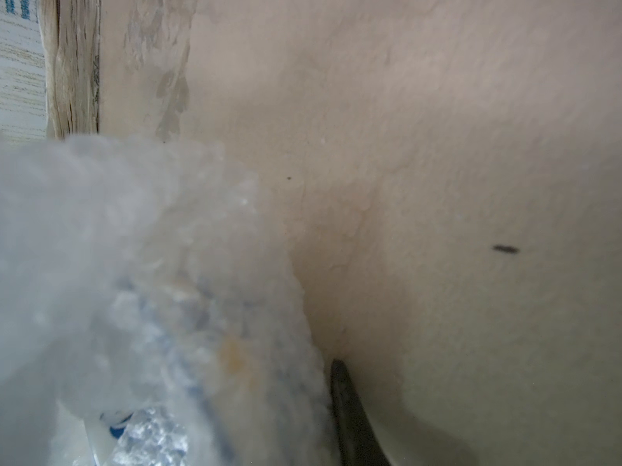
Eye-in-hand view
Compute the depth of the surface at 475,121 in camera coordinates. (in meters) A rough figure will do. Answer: 0.06 meters
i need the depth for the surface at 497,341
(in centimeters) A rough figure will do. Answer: 7 centimeters
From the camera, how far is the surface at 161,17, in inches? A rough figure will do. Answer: 7 inches
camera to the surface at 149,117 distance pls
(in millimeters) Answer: 194 millimeters
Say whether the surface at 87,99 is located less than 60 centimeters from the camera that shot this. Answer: Yes
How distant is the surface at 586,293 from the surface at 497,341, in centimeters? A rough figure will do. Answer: 2 centimeters
